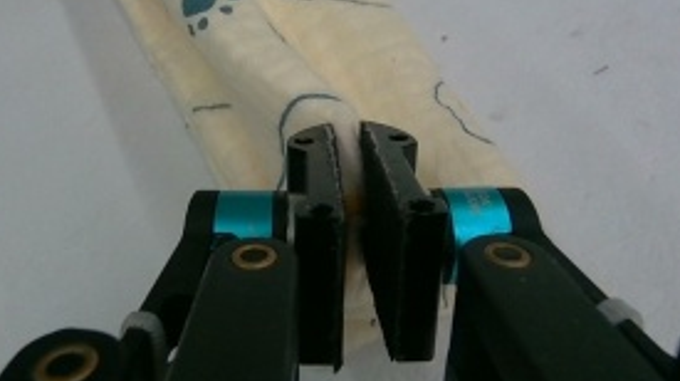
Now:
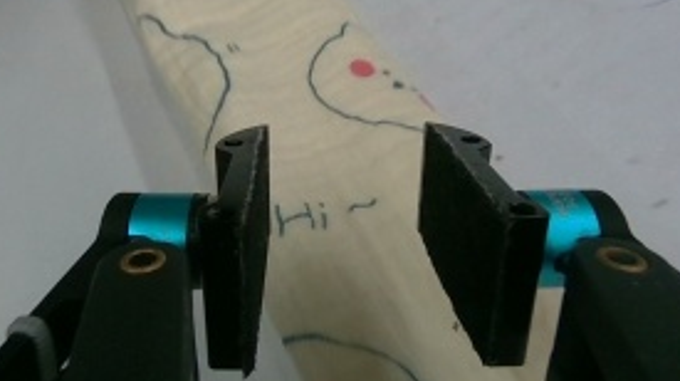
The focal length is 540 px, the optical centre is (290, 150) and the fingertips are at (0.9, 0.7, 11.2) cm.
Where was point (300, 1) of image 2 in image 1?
out of view
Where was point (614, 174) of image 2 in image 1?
[557, 45]
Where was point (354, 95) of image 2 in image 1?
out of view
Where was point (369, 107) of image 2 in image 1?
out of view
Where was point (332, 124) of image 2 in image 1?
[270, 2]
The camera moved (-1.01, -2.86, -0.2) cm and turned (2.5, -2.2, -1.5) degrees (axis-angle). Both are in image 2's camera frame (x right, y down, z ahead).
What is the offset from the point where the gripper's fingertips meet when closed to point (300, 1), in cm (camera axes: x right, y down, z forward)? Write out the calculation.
Same point in image 1: out of view, so can't triangulate
Estimated depth ≈ 21.3 cm
Right of the camera = (x − centre x) × depth ÷ focal length = (300 − 290) × 21.3 ÷ 540 = 0.4 cm
Down from the camera = (y − centre y) × depth ÷ focal length = (1 − 150) × 21.3 ÷ 540 = -5.9 cm
Offset = (right, down, depth) − fingertips = (0.4, -5.9, 21.3) − (0.9, 0.7, 11.2) = (-0.5, -6.6, 10.1) cm
If I closed now, would that point be between the fingertips? no
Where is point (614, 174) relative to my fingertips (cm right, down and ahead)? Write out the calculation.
Same point in image 1: (557, 45)
Lens distortion: small
With the camera's turn undone = (557, 45) rotated by (-2.5, 2.2, 1.5) degrees = (584, 75)
Disparity in y = 75 − 174 = -99 px
Pixels from centre = 75 − 150 = -75 px
Depth = (focal length × move down − pixels from centre × move ahead) ÷ disparity = (540 × (-2.86) − (-75) × (-0.2)) ÷ (-99) = (-1544.4 − 15) ÷ (-99) = -1559.4 ÷ (-99) = 15.8 cm
Right of the camera = (x − centre x) × depth ÷ focal length = (614 − 290) × 15.8 ÷ 540 = 9.5 cm
Down from the camera = (y − centre y) × depth ÷ focal length = (174 − 150) × 15.8 ÷ 540 = 0.7 cm
Offset = (right, down, depth) − fingertips = (9.5, 0.7, 15.8) − (0.9, 0.7, 11.2) = (8.6, 0.0, 4.6) cm
If I closed now, would that point be between the fingertips? no
